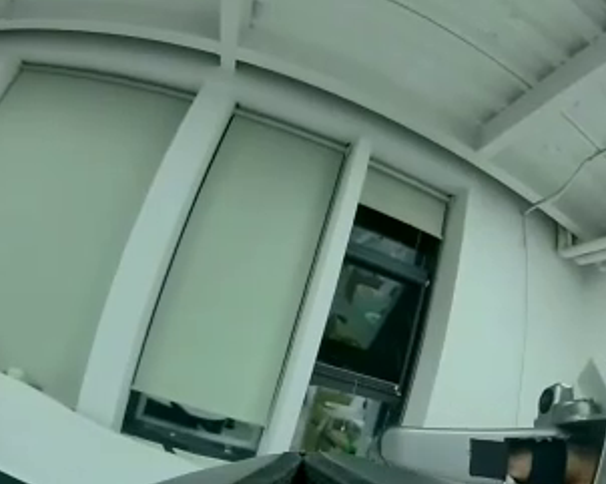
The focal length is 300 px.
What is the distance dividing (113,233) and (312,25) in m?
1.605

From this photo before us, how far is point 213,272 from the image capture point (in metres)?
1.634

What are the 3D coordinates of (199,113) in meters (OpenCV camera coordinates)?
(-0.590, -0.767, 1.721)

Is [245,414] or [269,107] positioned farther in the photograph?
[269,107]

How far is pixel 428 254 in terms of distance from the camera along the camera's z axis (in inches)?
82.26

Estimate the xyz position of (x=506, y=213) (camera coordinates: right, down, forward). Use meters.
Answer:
(1.479, -0.256, 2.033)

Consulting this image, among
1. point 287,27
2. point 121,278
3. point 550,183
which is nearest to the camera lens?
point 121,278

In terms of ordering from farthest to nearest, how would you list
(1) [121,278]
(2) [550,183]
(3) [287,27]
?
(2) [550,183]
(3) [287,27]
(1) [121,278]

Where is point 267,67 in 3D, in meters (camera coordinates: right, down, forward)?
(-0.198, -1.042, 1.740)

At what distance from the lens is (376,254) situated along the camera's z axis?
1.950 m

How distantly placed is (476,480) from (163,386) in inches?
64.96

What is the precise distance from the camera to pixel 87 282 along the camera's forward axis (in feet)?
4.728

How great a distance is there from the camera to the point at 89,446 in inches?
37.51

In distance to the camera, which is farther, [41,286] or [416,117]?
[416,117]

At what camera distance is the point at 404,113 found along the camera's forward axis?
1776mm

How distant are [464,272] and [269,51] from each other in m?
1.754

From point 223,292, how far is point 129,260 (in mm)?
522

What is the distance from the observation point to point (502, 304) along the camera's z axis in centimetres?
180.1

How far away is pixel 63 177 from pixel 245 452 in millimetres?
1991

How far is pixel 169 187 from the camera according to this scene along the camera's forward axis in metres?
1.551

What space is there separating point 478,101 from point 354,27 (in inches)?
33.16

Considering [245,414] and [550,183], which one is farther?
[550,183]

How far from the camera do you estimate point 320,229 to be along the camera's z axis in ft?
6.055
